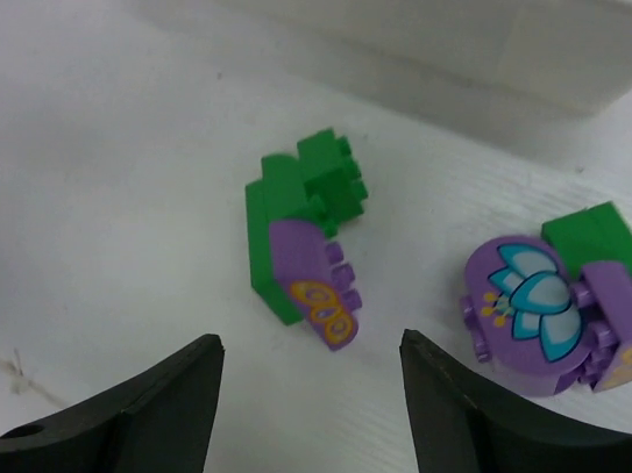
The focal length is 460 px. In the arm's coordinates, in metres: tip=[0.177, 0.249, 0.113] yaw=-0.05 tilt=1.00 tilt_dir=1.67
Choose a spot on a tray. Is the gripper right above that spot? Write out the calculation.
Tray: at (476, 48)
Where the gripper would land: (347, 338)
Gap right in the image: about 0.061 m
Gap up in the image: about 0.122 m
Image right, in the arm's axes = (cos(yaw), sin(yaw)) = (cos(-0.05), sin(-0.05)) = (0.999, -0.050)
Image up, in the arm's axes = (-sin(yaw), cos(yaw)) = (0.050, 0.999)
Move = gap right * image right + gap up * image up = 0.061 * (0.999, -0.050) + 0.122 * (0.050, 0.999) = (0.067, 0.119) m
New position = tip + move = (0.177, 0.249) + (0.067, 0.119) = (0.244, 0.368) m
Length of the move = sqrt(0.067^2 + 0.119^2) = 0.137 m
Lined up (within 0.02 m)? 0.137 >= 0.02, so no
